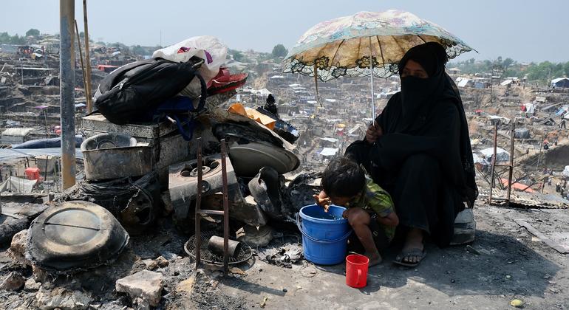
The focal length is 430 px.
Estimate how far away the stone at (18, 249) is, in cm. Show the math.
Opposite edges: (23, 229), (25, 265)
Actual size ≈ 24.7 cm
Apparent size = √((25 - 23)² + (265 - 229)²) = 36 px
Distance from the camera = focal length × actual size / apparent size = 430 × 24.7 / 36 = 295.0 cm
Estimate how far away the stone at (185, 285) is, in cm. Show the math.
Opposite edges: (176, 285), (194, 285)
Actual size ≈ 10.9 cm
Apparent size = 194 - 176 = 18 px
Distance from the camera = focal length × actual size / apparent size = 430 × 10.9 / 18 = 260.4 cm
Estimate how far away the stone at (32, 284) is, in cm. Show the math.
Opposite edges: (24, 284), (41, 284)
Actual size ≈ 10.7 cm
Apparent size = 41 - 24 = 17 px
Distance from the camera = focal length × actual size / apparent size = 430 × 10.7 / 17 = 270.6 cm
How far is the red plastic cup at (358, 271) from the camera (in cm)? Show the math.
Opposite edges: (357, 254), (357, 288)
Actual size ≈ 21.5 cm
Apparent size = 288 - 254 = 34 px
Distance from the camera = focal length × actual size / apparent size = 430 × 21.5 / 34 = 271.9 cm
